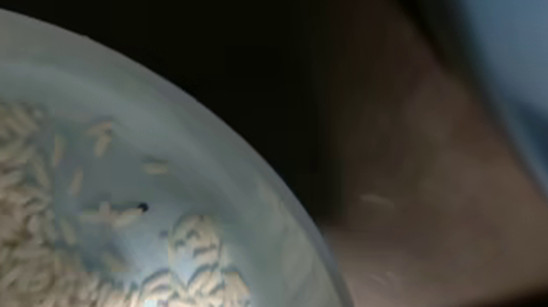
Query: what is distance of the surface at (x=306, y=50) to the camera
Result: 11.8 centimetres
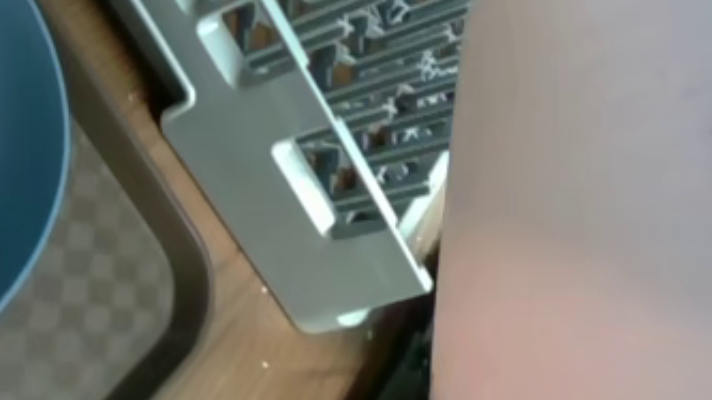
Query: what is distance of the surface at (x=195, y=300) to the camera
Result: 37.3 centimetres
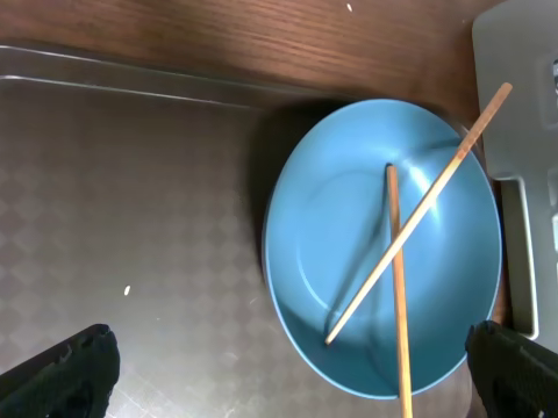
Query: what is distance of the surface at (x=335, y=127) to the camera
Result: 25.5 centimetres
